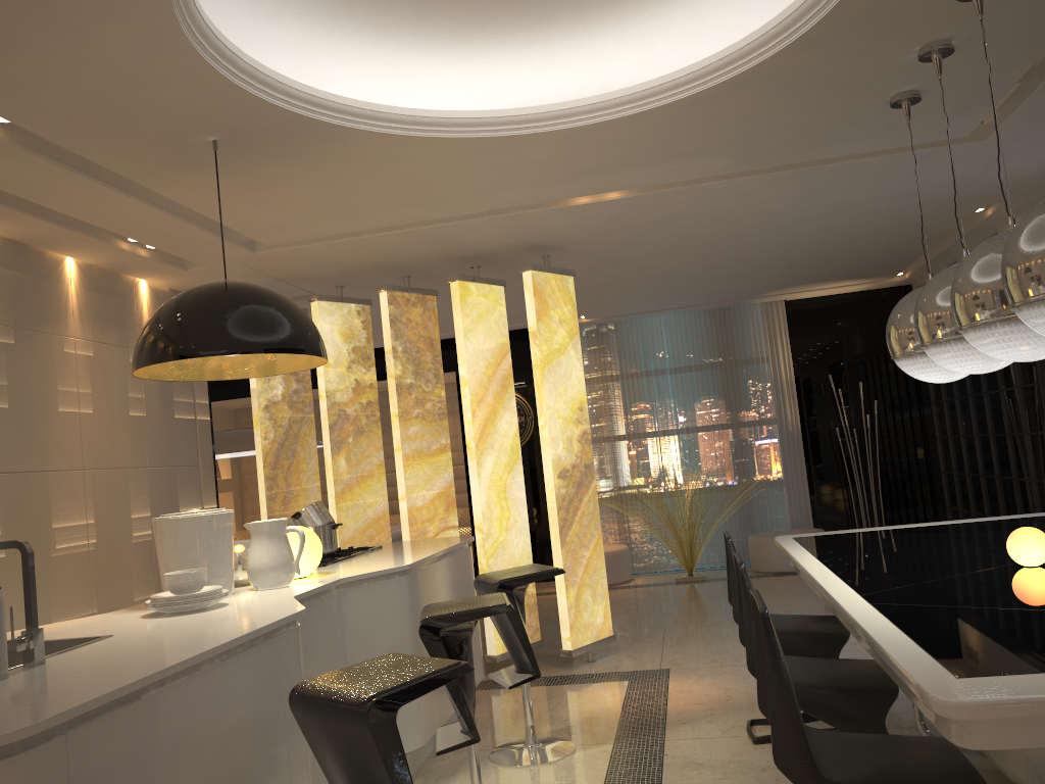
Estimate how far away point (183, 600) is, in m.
3.01
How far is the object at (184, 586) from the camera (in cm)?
303.3
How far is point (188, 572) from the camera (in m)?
3.01
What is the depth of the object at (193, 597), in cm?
303.1
